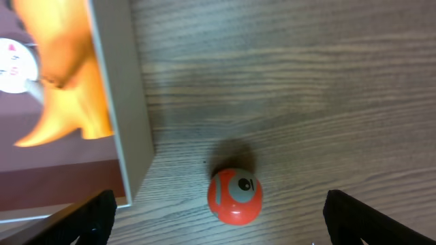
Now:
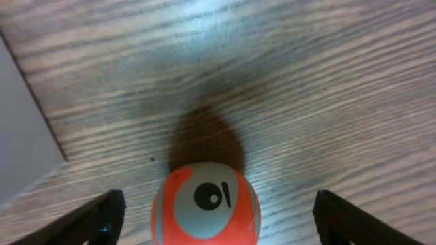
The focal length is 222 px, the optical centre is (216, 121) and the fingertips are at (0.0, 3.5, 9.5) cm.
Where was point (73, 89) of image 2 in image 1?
[171, 117]
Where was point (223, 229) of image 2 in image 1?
[250, 199]
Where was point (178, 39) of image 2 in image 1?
[235, 102]
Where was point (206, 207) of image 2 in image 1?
[244, 189]
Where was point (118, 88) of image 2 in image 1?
[196, 121]
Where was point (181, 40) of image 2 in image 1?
[236, 103]
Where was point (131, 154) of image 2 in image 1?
[193, 157]
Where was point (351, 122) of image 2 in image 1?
[313, 158]
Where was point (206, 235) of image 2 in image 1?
[242, 201]
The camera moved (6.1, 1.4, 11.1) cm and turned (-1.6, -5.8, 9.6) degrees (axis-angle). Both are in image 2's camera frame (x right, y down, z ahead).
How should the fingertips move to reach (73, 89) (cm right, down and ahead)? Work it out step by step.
Match in image 1: (171, 117)
Lens distortion: small
With the camera's turn undone = (171, 117) rotated by (1.6, 5.8, -9.6) degrees = (193, 117)
Disparity in x = 193 - 73 = 120 px
Pixels from centre = 193 - 216 = -23 px
Depth = (focal length * move right - pixels from centre * move ahead) / disparity = (222 * 6.1 - (-23) * 11.1) / 120 = (1354.2 - (-255.3)) / 120 = 1609.5 / 120 = 13.4 cm
Right of the camera = (x - centre x) * depth / focal length = (73 - 216) * 13.4 / 222 = -8.6 cm
Down from the camera = (y - centre y) * depth / focal length = (89 - 121) * 13.4 / 222 = -1.9 cm
From the fingertips = (right, down, depth) - fingertips = (-8.6, -1.9, 13.4) - (0.0, 3.5, 9.5) = (-8.6, -5.4, 3.9) cm
Between the fingers? no
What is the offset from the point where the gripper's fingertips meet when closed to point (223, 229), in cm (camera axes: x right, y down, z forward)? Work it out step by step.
Match in image 1: (250, 199)
Lens distortion: small
With the camera's turn undone = (250, 199) rotated by (1.6, 5.8, -9.6) degrees = (285, 185)
Disparity in x = 285 - 223 = 62 px
Pixels from centre = 285 - 216 = 69 px
Depth = (focal length * move right - pixels from centre * move ahead) / disparity = (222 * 6.1 - 69 * 11.1) / 62 = (1354.2 - 765.9) / 62 = 588.3 / 62 = 9.5 cm
Right of the camera = (x - centre x) * depth / focal length = (223 - 216) * 9.5 / 222 = 0.3 cm
Down from the camera = (y - centre y) * depth / focal length = (229 - 121) * 9.5 / 222 = 4.6 cm
From the fingertips = (right, down, depth) - fingertips = (0.3, 4.6, 9.5) - (0.0, 3.5, 9.5) = (0.3, 1.1, 0.0) cm
Between the fingers? maybe
